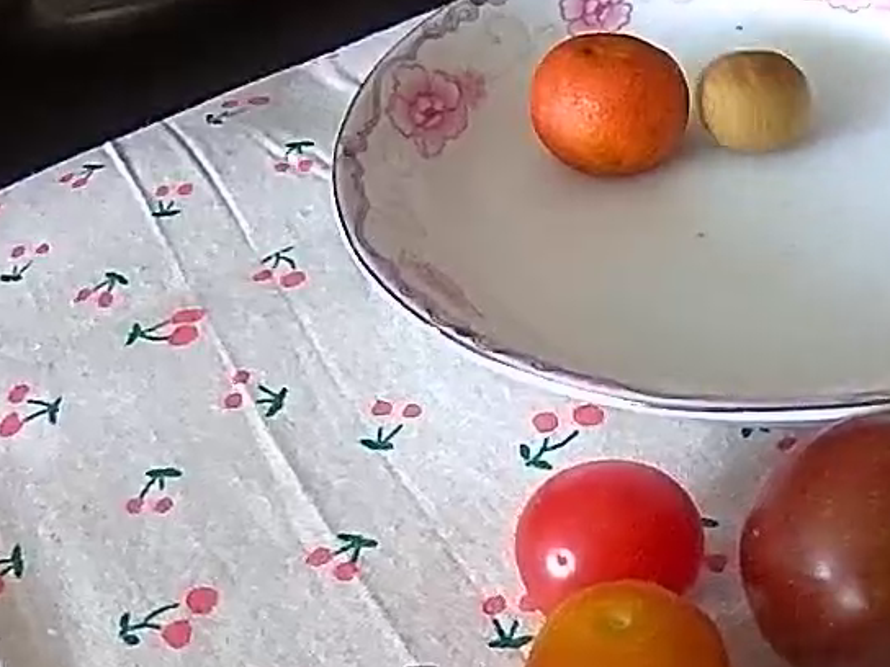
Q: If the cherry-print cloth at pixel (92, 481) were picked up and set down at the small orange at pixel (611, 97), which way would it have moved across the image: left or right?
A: right
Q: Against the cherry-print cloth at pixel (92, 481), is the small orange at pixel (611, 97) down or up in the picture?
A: up
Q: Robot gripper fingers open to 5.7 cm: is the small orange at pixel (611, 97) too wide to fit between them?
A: No
